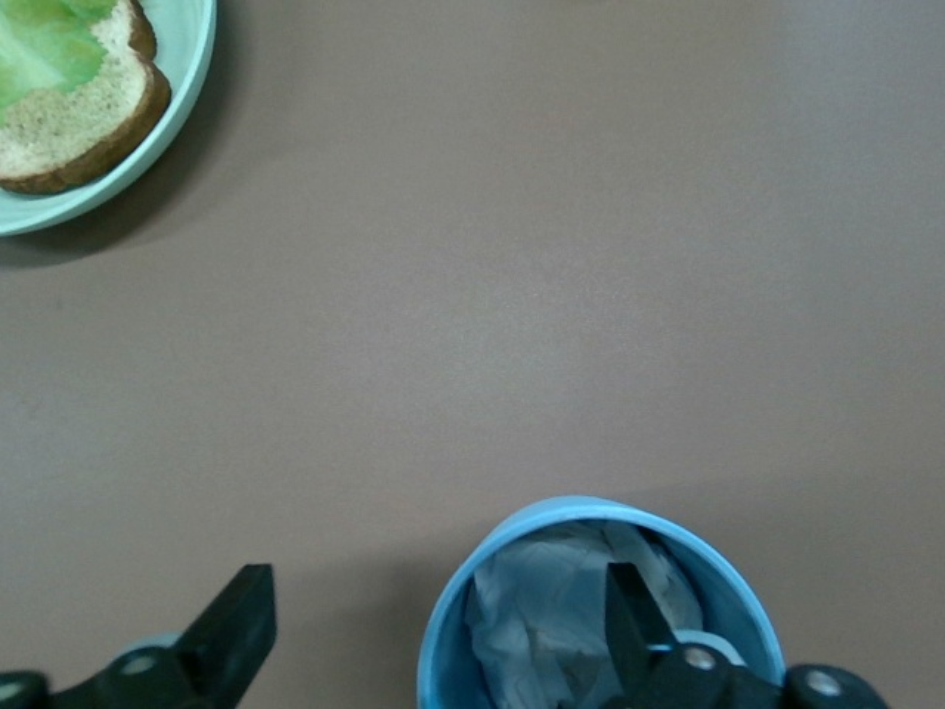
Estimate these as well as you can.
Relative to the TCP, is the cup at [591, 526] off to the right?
Yes
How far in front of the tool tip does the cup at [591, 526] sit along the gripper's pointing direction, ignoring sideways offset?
About 14 millimetres
